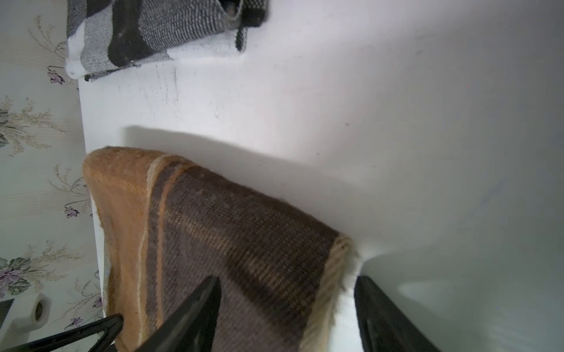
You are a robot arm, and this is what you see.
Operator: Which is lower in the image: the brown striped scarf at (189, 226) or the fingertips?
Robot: the fingertips
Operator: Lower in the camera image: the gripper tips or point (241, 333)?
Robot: point (241, 333)
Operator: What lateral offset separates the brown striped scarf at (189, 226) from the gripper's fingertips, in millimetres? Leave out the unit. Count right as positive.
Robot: -57
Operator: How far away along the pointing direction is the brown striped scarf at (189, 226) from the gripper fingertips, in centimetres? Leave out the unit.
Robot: 3.0
